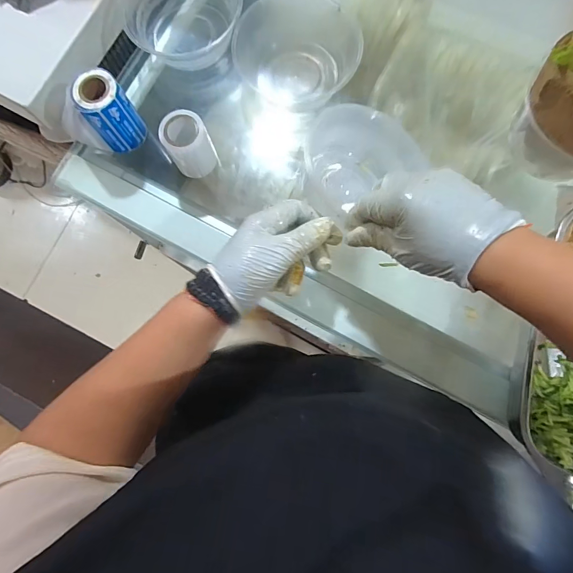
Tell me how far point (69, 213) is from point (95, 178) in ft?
3.931

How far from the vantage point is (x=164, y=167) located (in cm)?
46.1

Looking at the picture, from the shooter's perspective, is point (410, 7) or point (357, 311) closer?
point (357, 311)

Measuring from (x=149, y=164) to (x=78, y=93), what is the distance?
0.102 meters

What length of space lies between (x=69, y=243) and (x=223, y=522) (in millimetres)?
1550

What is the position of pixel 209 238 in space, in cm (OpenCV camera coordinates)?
(-9.2, -5.7, 44.7)

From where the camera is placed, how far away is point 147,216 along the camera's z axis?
1.452ft

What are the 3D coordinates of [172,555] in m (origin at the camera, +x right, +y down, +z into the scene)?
(-0.055, 0.129, 0.181)

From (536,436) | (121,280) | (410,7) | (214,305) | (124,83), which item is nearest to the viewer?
(214,305)

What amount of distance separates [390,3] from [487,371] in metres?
0.573

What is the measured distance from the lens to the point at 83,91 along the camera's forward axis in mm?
383

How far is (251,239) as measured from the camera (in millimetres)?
328

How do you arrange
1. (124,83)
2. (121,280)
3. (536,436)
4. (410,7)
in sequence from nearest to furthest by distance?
1. (536,436)
2. (124,83)
3. (410,7)
4. (121,280)

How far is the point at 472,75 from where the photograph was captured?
1.908ft

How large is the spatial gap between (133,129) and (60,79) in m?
0.118

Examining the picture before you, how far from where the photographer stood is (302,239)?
0.331m

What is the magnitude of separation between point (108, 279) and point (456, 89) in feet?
4.351

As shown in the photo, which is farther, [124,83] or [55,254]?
[55,254]

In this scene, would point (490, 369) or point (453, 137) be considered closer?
point (490, 369)

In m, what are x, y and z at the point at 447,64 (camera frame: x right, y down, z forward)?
(0.247, -0.341, 0.582)

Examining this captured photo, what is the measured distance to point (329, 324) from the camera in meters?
0.415

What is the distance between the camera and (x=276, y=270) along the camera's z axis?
327mm

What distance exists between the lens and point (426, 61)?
0.581 meters
